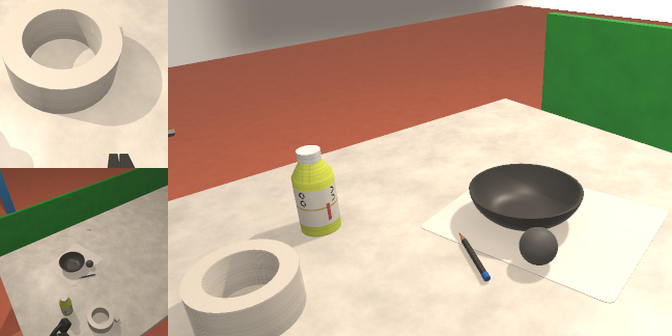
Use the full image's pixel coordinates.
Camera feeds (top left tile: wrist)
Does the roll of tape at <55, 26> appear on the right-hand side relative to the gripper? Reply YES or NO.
NO.
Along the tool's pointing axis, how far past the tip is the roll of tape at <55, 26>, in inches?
6.2 in.
